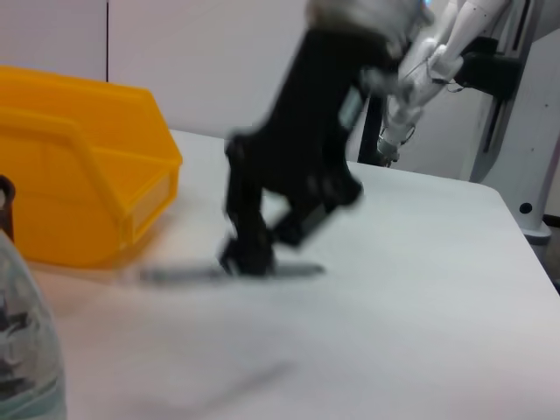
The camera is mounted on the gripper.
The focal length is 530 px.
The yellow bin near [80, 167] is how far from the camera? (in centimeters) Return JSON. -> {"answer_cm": 37.3}
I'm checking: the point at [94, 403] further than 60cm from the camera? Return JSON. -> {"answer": false}
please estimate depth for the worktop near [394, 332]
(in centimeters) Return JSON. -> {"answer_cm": 39.4}
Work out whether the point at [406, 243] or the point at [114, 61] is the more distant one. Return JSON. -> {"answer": "point at [114, 61]"}
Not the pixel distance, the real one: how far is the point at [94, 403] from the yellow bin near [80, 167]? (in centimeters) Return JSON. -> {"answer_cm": 16.1}
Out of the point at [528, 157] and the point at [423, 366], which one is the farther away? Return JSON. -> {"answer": "point at [528, 157]"}
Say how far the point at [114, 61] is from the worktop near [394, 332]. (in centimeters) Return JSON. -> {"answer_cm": 62.2}
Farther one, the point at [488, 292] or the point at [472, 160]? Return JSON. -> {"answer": "point at [472, 160]"}
